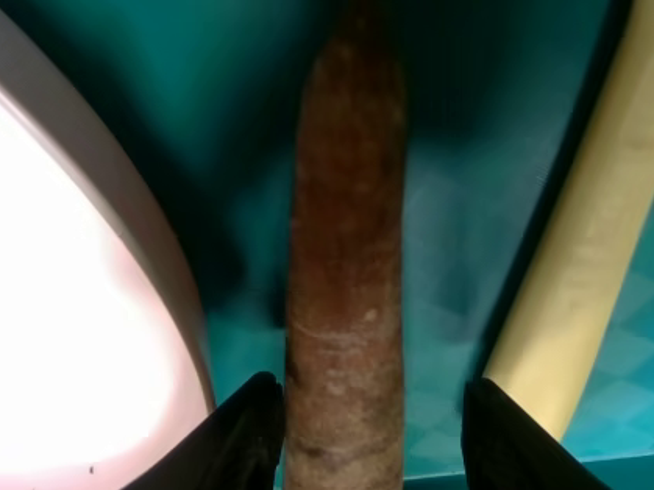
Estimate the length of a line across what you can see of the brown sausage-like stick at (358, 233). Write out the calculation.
True span ≈ 1.6 cm
Edge pixels: (290, 232), (400, 234)
Span in pixels = √((400 − 290)² + (234 − 232)²) = 110 px
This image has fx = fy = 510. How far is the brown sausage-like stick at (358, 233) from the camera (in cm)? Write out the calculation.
Depth = focal length × true span / span in pixels = 510 × 1.6 / 110 = 7.4 cm
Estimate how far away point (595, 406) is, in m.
0.117
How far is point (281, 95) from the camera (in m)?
0.075
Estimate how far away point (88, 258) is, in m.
0.090
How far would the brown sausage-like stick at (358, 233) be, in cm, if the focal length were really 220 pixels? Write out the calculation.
Depth = focal length × true span / span in pixels = 220 × 1.6 / 110 = 3.2 cm
